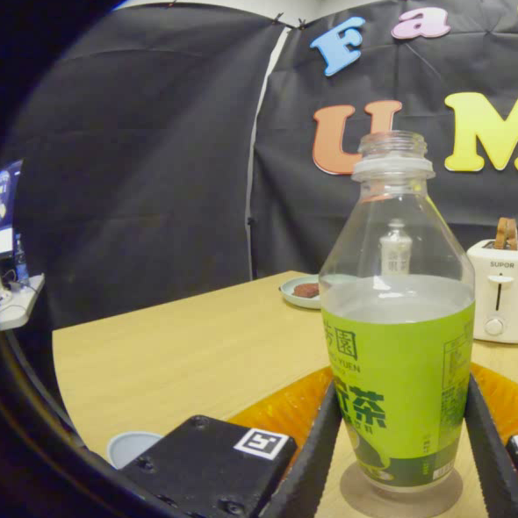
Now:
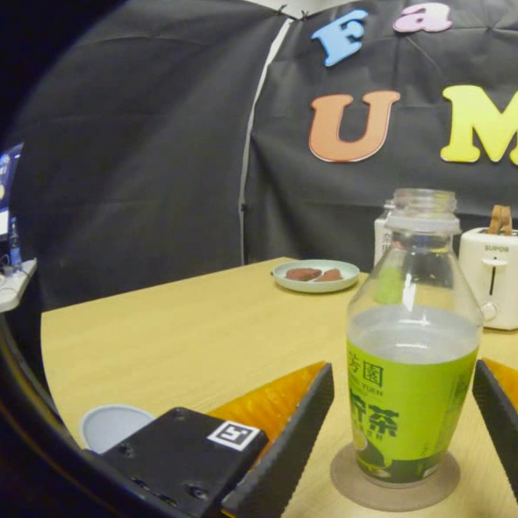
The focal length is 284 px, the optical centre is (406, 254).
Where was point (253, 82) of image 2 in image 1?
[254, 93]
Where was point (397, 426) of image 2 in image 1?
moved
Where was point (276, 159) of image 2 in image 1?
[281, 172]
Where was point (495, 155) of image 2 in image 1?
[500, 164]
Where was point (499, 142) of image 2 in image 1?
[503, 150]
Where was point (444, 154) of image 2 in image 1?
[448, 163]
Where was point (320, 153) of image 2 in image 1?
[324, 165]
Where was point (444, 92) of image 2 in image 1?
[446, 100]
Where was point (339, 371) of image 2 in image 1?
hidden
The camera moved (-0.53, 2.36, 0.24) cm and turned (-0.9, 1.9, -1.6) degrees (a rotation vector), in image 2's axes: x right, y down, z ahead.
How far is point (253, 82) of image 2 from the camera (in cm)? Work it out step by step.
Same point in image 1: (254, 93)
Lens distortion: too large to triangulate
Depth by eye ≈ 87.6 cm
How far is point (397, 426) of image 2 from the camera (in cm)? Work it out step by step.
Same point in image 1: it moved, so can't triangulate
Depth by eye ≈ 11.6 cm
